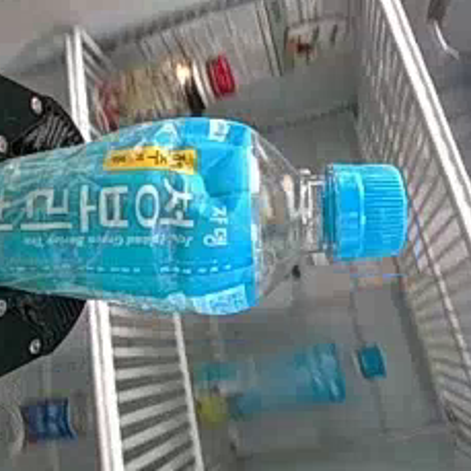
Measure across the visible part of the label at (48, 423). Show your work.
Real size ≈ 4.1 cm
Endpoints: (45, 402), (51, 439)
Apparent size = √((51 − 45)² + (439 − 402)²) = 37 px
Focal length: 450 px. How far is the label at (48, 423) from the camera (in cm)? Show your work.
Depth = focal length × real size / apparent size = 450 × 4.1 / 37 = 49.9 cm
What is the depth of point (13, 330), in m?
0.140
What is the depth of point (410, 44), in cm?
34.2
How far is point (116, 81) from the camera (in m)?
0.417
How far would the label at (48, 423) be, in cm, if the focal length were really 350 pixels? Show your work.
Depth = focal length × real size / apparent size = 350 × 4.1 / 37 = 38.8 cm
